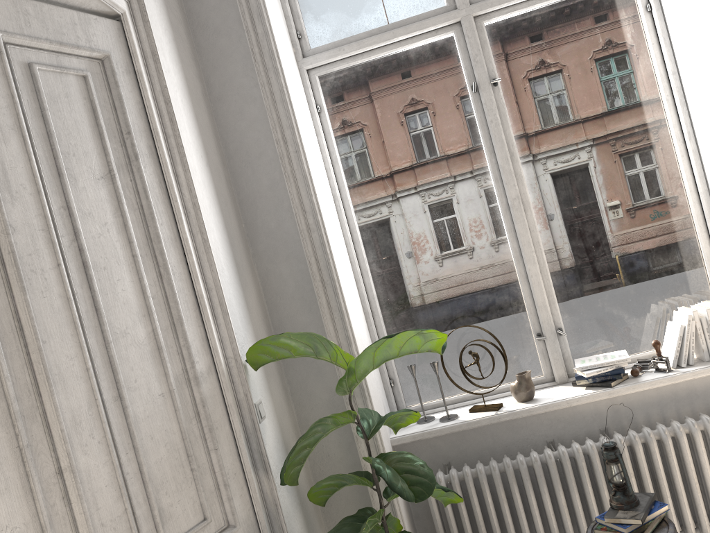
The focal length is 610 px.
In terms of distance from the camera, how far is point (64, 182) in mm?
1778

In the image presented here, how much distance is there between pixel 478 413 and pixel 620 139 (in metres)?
1.53

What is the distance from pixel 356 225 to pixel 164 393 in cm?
157

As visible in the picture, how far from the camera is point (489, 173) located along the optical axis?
10.3 feet

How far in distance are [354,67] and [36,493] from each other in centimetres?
246

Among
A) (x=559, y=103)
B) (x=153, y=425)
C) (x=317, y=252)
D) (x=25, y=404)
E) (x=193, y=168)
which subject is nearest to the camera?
(x=25, y=404)

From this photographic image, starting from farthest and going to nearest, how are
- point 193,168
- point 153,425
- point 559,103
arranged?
1. point 559,103
2. point 193,168
3. point 153,425

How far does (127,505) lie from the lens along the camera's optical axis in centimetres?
171

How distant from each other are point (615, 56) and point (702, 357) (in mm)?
1510

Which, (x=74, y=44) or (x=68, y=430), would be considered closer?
(x=68, y=430)

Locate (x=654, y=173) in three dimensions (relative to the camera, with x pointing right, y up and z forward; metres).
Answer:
(1.48, 0.48, 3.04)

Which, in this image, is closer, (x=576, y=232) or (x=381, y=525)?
(x=381, y=525)

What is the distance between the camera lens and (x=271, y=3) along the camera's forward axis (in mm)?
2894

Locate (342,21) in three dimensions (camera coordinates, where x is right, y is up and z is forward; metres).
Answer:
(-0.06, 1.30, 3.20)

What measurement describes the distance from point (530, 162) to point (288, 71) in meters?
1.28

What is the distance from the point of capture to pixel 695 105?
2.88 metres

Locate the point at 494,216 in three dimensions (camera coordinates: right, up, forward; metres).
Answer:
(0.72, 0.28, 3.15)

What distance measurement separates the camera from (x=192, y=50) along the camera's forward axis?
274 cm

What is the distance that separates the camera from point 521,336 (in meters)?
3.16

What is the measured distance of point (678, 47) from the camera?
290 cm

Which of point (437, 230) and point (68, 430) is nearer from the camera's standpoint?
point (68, 430)

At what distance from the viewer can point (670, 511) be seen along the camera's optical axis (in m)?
2.71

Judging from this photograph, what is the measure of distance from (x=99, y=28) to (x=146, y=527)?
156 cm
